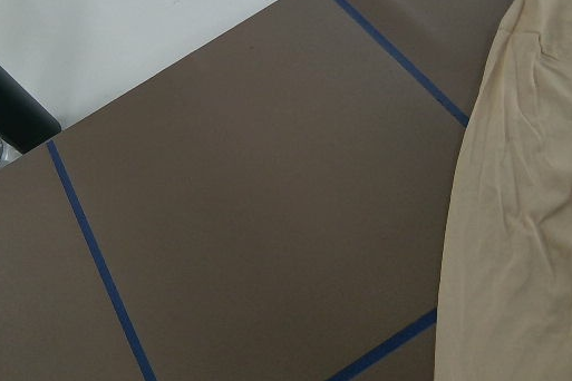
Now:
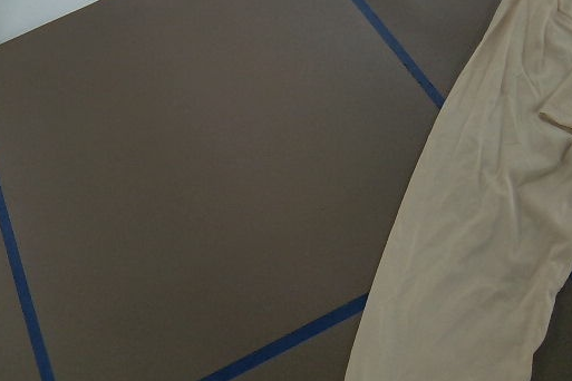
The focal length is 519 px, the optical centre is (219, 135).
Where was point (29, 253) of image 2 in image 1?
[131, 302]
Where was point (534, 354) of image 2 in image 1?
out of view
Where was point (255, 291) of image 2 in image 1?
[333, 317]
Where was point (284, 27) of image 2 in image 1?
[326, 78]
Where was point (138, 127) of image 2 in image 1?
[210, 182]
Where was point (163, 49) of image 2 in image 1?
[221, 110]
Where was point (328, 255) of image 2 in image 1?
[393, 280]
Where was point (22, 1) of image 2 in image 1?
[85, 76]
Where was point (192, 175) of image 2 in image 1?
[263, 220]
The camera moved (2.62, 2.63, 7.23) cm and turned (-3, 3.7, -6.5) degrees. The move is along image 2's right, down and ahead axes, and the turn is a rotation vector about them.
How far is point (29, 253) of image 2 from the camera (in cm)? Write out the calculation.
In image 1: (131, 302)
Lens distortion: small
Corrected for the turn = (131, 302) rotated by (3, -3.7, 6.5) degrees = (81, 262)
Shift in x = 81 - 29 = 52 px
Pixels from centre = 81 - 219 = -138 px
Depth = (focal length × move right - pixels from centre × move ahead) / shift = (519 × 2.62 - (-138) × 7.23) / 52 = (1359.78 - (-997.74)) / 52 = 2357.52 / 52 = 45.3 cm
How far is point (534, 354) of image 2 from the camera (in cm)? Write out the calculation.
In image 1: out of view, so can't triangulate
Depth by eye ≈ 37.6 cm
